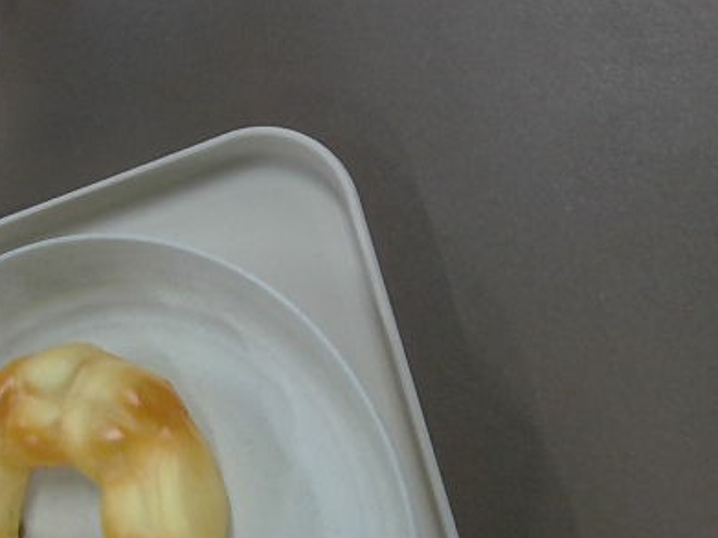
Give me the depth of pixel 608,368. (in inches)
9.7 in or so.
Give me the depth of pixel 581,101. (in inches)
10.3 in or so.
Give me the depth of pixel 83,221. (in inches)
11.5 in or so.
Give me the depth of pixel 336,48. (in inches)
11.1 in or so.
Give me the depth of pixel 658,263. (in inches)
9.8 in or so.
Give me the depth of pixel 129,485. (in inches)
9.5 in or so.
